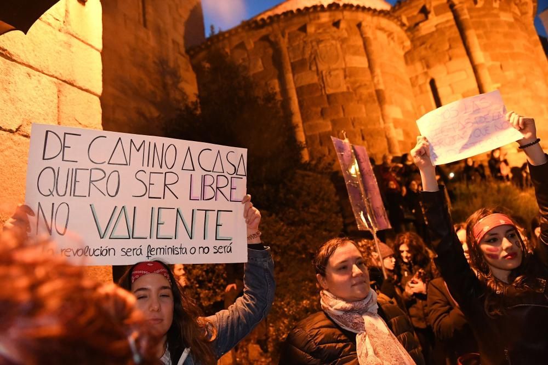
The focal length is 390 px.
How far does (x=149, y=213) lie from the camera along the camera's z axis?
6.63ft

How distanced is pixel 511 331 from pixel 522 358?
0.13m

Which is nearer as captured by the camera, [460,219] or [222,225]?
[222,225]

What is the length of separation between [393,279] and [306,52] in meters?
9.94

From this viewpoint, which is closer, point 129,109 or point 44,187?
point 44,187

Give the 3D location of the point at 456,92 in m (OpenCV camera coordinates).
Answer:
(6.39, -3.17, 13.76)

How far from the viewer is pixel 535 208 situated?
812cm

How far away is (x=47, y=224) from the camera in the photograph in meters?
1.79

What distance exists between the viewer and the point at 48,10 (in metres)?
2.47

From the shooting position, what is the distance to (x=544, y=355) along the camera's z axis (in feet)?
6.52

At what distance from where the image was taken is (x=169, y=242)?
6.59 ft

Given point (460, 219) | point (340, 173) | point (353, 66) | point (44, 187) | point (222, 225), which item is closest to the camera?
point (44, 187)

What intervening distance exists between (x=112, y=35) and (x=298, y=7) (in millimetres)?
6067

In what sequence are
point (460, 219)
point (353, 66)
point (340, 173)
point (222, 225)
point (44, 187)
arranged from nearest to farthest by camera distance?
point (44, 187) → point (222, 225) → point (460, 219) → point (340, 173) → point (353, 66)

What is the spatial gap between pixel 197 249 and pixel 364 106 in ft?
36.3

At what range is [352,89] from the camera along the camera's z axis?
12.4 metres

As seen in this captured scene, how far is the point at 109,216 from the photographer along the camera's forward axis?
6.31 feet

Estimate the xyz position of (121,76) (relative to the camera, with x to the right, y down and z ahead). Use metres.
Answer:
(-4.05, -2.80, 10.40)

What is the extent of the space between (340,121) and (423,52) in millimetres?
5123

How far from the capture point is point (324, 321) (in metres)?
2.33

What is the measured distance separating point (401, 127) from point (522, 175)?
3.86 m

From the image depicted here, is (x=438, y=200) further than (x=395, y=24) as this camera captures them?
No

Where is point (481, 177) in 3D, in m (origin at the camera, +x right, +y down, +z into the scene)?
(5.18, -0.14, 9.80)
